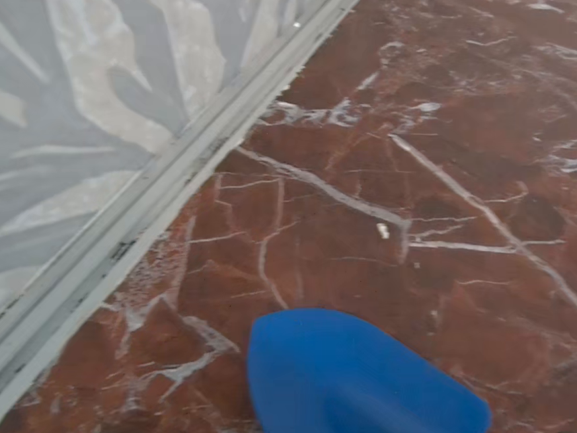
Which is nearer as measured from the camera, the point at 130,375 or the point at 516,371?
the point at 516,371

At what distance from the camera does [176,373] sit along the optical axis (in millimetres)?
186

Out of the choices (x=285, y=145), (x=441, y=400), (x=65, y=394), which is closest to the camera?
(x=441, y=400)

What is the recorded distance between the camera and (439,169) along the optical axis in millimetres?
231

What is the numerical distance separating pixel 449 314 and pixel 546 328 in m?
0.040

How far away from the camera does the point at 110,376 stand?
0.189 metres

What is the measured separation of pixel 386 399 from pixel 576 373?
7.6cm

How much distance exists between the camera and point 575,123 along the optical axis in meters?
0.238

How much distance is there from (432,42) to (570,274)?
17.5 cm

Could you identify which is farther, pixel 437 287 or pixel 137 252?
pixel 137 252

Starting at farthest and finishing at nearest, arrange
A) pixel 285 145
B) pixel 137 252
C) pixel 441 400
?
pixel 285 145
pixel 137 252
pixel 441 400

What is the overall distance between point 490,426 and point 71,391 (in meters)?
0.163

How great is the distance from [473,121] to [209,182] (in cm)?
15.4

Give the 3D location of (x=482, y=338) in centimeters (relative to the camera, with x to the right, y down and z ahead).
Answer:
(8.1, 4.7, 17.7)

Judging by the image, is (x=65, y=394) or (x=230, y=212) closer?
(x=65, y=394)

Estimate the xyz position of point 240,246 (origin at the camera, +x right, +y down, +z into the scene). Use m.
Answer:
(-0.021, 0.013, 0.218)

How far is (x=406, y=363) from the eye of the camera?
0.564 ft

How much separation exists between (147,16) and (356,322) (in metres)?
0.219

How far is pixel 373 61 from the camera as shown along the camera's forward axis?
0.290m

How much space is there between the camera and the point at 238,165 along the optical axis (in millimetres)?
249

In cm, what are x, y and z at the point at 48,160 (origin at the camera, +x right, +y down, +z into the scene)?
(-13.2, -3.0, 26.5)

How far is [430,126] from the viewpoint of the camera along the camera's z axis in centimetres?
25.0

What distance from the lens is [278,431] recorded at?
164 millimetres
